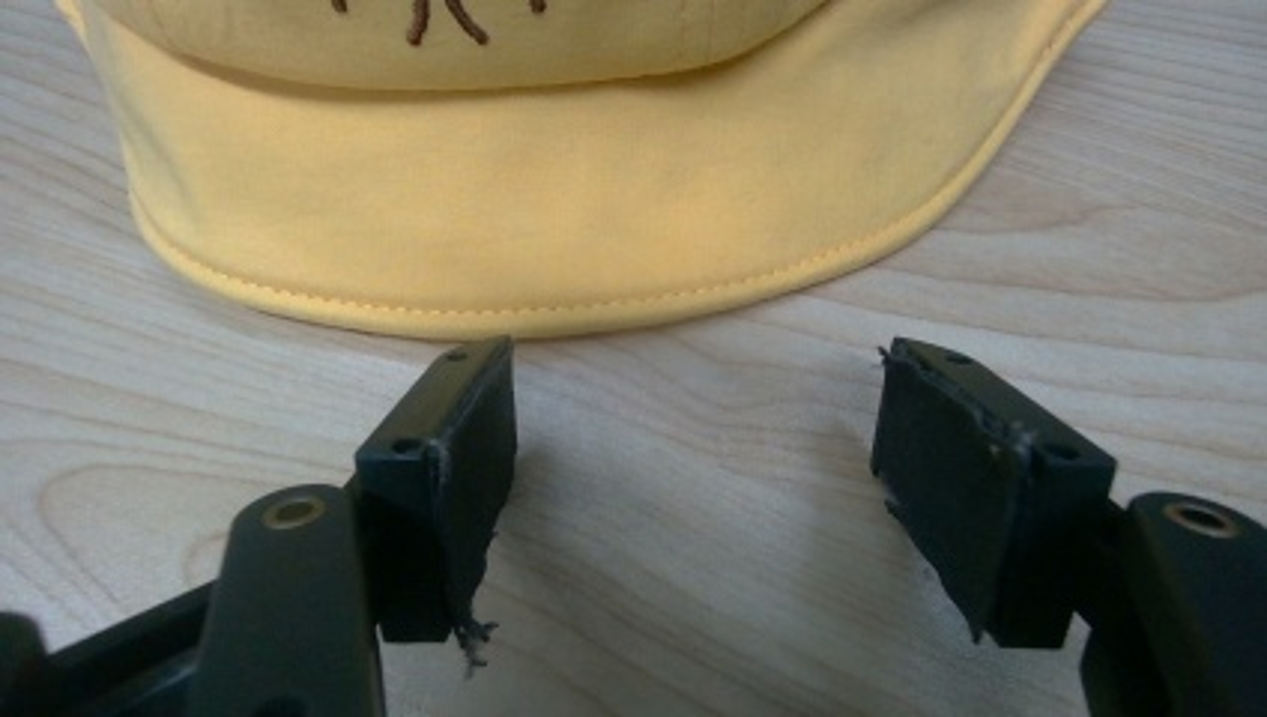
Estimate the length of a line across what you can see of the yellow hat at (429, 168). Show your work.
Physical size ~ 17.1 cm
Endpoints: (129, 168), (981, 168)
Size in the image = 981 - 129 = 852 px
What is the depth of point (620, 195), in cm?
11.5
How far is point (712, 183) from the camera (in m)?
0.118
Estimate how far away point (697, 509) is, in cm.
10.4
